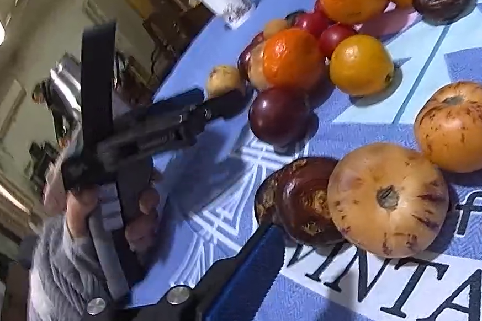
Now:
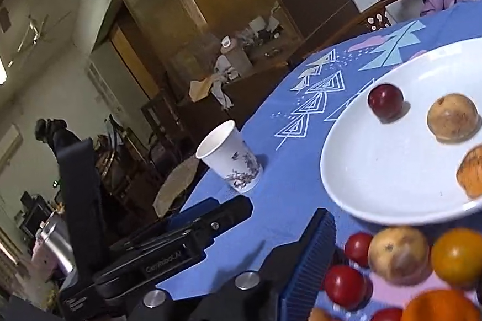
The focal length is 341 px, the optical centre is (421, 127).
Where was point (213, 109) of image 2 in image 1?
hidden
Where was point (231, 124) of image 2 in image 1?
out of view
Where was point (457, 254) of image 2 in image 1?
out of view
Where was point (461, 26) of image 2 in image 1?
out of view
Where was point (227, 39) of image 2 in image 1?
out of view
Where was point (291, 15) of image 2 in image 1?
out of view
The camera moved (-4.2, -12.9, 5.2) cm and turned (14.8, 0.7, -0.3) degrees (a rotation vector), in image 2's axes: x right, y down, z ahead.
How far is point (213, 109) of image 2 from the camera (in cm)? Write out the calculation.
In image 1: hidden, so can't triangulate
Depth ~ 147.3 cm
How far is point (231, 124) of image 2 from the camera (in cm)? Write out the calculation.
In image 1: out of view, so can't triangulate
Depth ~ 42.4 cm
